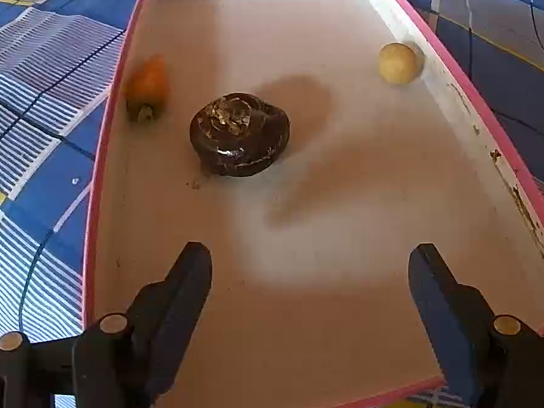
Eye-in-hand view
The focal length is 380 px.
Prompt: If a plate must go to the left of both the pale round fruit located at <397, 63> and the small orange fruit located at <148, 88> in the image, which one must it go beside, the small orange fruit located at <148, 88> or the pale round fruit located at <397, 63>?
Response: the small orange fruit

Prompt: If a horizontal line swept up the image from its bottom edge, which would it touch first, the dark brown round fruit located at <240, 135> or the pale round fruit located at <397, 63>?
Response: the dark brown round fruit

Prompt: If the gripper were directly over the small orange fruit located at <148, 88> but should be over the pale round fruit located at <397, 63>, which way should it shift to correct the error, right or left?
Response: right

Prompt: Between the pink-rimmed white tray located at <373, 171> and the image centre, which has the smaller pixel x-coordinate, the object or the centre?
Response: the centre

